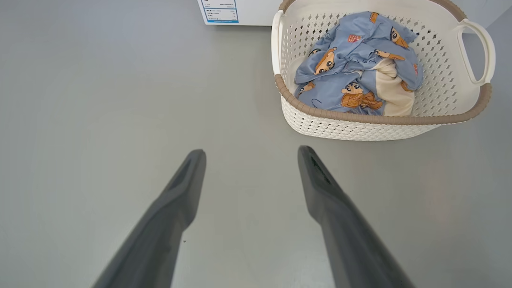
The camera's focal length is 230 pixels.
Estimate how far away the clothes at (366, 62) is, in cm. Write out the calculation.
Actual size: about 17.8 cm
Edge pixels: (308, 56), (422, 69)
Size in the image = sqrt((422 - 308)^2 + (69 - 56)^2) = 115 px
Depth = focal length * actual size / size in the image = 230 * 17.8 / 115 = 35.6 cm
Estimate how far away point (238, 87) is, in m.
0.43
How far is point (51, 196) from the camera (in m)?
0.36
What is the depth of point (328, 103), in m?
0.35
